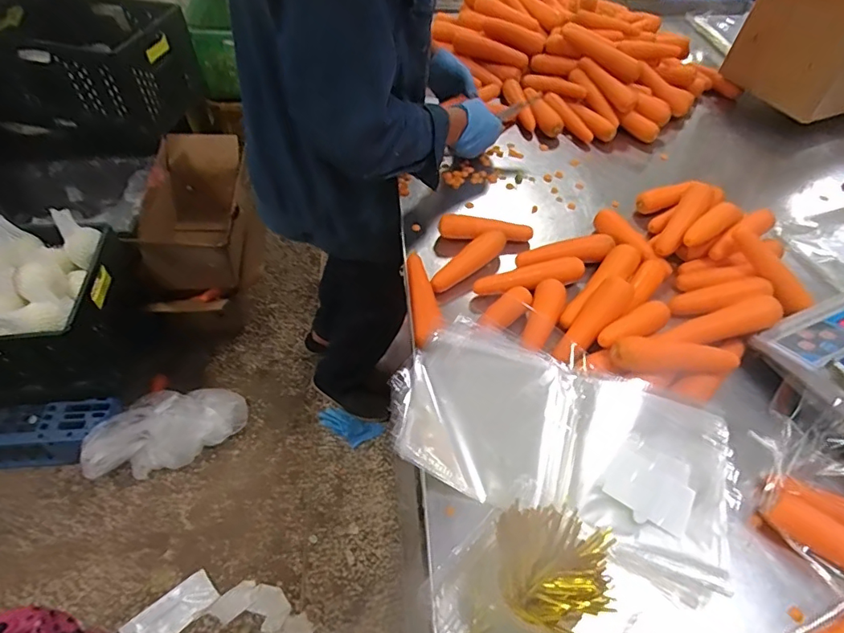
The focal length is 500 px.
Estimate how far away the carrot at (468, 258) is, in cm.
79.5
